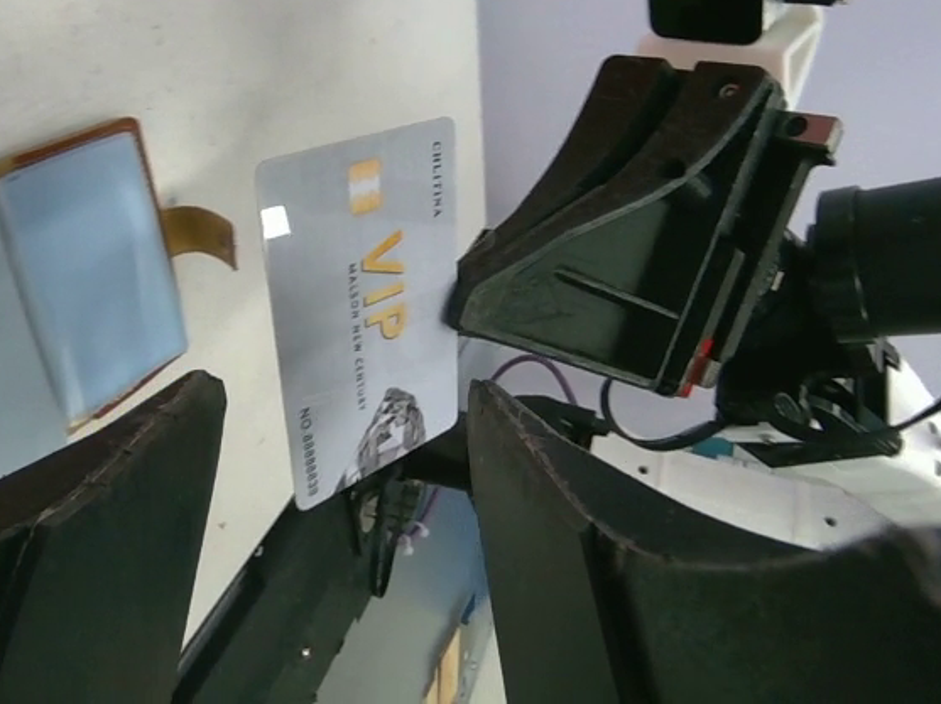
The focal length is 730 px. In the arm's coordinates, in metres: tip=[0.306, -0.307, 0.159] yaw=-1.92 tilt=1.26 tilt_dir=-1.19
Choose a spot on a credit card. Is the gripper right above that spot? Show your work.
Credit card: at (364, 308)
Going straight down, the gripper lands at: (278, 381)
Offset right in the picture ≈ 0.019 m
Offset up in the picture ≈ 0.013 m
Picture right, in the arm's axes = (cos(yaw), sin(yaw)) = (cos(-1.92), sin(-1.92)) = (-0.342, -0.940)
Picture up, in the arm's axes = (-sin(yaw), cos(yaw)) = (0.940, -0.342)
Move = offset right * picture right + offset up * picture up = 0.019 * (-0.342, -0.940) + 0.013 * (0.940, -0.342) = (0.006, -0.022) m
Target = tip + move = (0.306, -0.307) + (0.006, -0.022) = (0.312, -0.329) m
Distance to move = sqrt(0.006^2 + (-0.022)^2) = 0.023 m
Lined up (within 0.02 m)? 0.023 >= 0.02, so no
